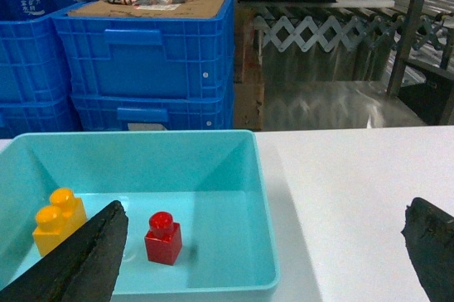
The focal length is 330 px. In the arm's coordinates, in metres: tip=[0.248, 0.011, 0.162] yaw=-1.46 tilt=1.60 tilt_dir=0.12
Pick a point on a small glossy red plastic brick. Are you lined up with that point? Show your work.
Small glossy red plastic brick: pixel (163, 241)
Going straight down, the gripper lands: below the image
Offset right in the image ≈ -0.085 m
Offset up in the image ≈ 0.178 m
Image right, in the arm's axes = (cos(yaw), sin(yaw)) = (cos(-1.46), sin(-1.46)) = (0.111, -0.994)
Image up, in the arm's axes = (-sin(yaw), cos(yaw)) = (0.994, 0.111)
Move = offset right × image right + offset up × image up = -0.085 × (0.111, -0.994) + 0.178 × (0.994, 0.111) = (0.167, 0.104) m
Goal = tip + move = (0.248, 0.011) + (0.167, 0.104) = (0.415, 0.115) m
Distance to move = √(0.167² + 0.104²) = 0.197 m
Lined up (within 0.02 m)? 0.197 ≥ 0.02, so no
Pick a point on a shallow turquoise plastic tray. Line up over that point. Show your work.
Shallow turquoise plastic tray: pixel (200, 176)
Going straight down, the gripper lands: below the image
Offset right in the image ≈ -0.058 m
Offset up in the image ≈ 0.307 m
Image right, in the arm's axes = (cos(yaw), sin(yaw)) = (cos(-1.46), sin(-1.46)) = (0.111, -0.994)
Image up, in the arm's axes = (-sin(yaw), cos(yaw)) = (0.994, 0.111)
Move = offset right × image right + offset up × image up = -0.058 × (0.111, -0.994) + 0.307 × (0.994, 0.111) = (0.299, 0.092) m
Goal = tip + move = (0.248, 0.011) + (0.299, 0.092) = (0.547, 0.103) m
Distance to move = √(0.299² + 0.092²) = 0.313 m
Lined up already (within 0.02 m)? 0.313 ≥ 0.02, so no
